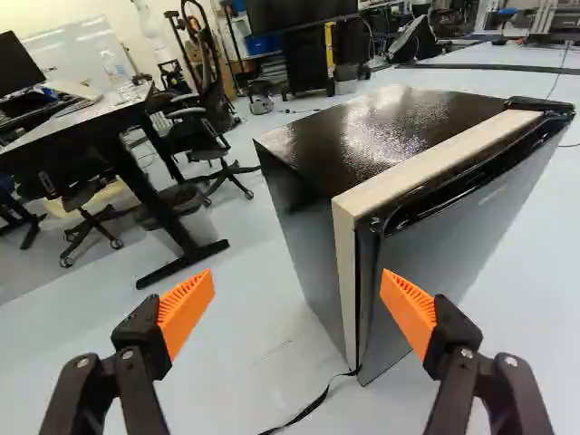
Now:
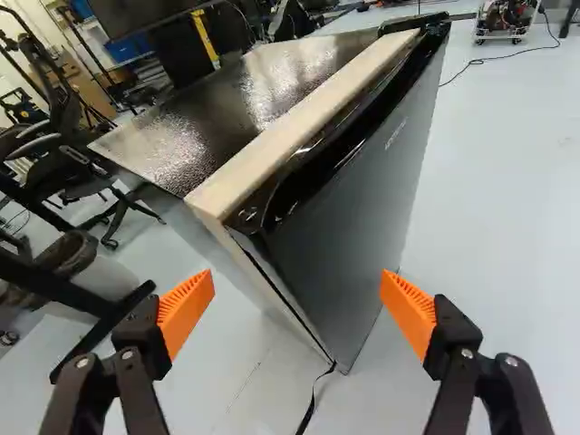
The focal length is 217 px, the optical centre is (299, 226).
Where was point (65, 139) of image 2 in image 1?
[207, 113]
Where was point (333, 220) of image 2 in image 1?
[421, 242]
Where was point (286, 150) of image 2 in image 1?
[411, 184]
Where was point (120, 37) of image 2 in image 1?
[261, 34]
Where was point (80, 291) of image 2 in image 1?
[181, 229]
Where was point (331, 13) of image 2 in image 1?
[461, 40]
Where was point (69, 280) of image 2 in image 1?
[177, 218]
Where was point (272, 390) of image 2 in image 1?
[294, 367]
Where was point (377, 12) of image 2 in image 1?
[514, 49]
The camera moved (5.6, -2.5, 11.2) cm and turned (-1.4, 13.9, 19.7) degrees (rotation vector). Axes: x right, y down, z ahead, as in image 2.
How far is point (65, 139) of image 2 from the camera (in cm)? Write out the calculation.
In image 1: (207, 113)
Lens distortion: too large to triangulate
Estimated depth: about 95.2 cm
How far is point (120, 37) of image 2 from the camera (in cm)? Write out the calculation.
In image 1: (261, 34)
Lens distortion: too large to triangulate
Estimated depth: about 248.0 cm
